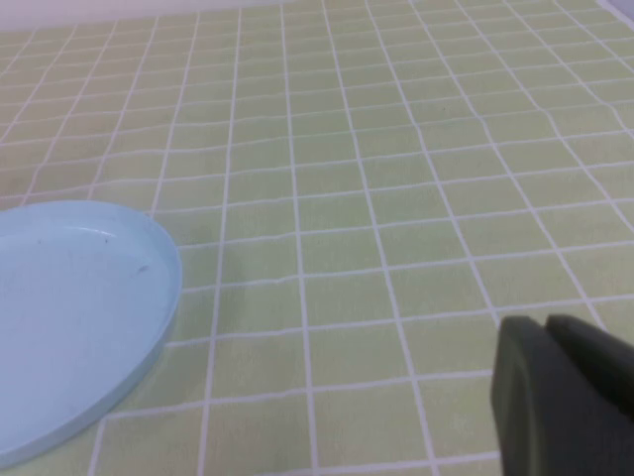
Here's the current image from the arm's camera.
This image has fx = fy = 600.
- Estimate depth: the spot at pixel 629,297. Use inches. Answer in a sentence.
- Measured from the camera, the spot at pixel 629,297 is 12.8 in away.
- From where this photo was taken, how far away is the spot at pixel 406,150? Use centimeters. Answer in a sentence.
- Looking through the camera, the spot at pixel 406,150 is about 45.4 cm away.
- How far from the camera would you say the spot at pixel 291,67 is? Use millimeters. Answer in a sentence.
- The distance between the lens and the spot at pixel 291,67 is 585 mm.
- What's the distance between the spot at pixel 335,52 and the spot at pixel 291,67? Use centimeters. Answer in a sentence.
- The direct distance between the spot at pixel 335,52 and the spot at pixel 291,67 works out to 5.3 cm.
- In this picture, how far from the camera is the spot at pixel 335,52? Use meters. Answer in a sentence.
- Along the camera's viewing axis, the spot at pixel 335,52 is 0.606 m out.
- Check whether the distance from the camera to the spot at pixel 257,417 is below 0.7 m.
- Yes
